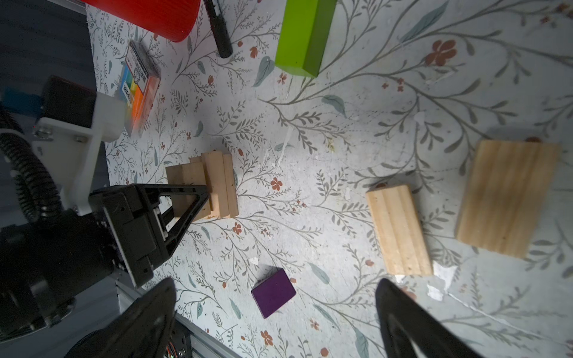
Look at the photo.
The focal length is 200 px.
**Follow the gripper's pointing line: does it get within 5 centimeters of the lime-green block at column 307, row 20?
Options: No | Yes**
No

**would 10 centimeters of forward travel leave the gripper short of the purple block at column 273, row 292
Options: No | Yes**
No

**How much should the hand move in the plane perpendicular to the gripper's axis to point right at the purple block at column 273, row 292?
Options: left 0 centimeters / up 12 centimeters | left 0 centimeters / down 12 centimeters**
left 0 centimeters / down 12 centimeters

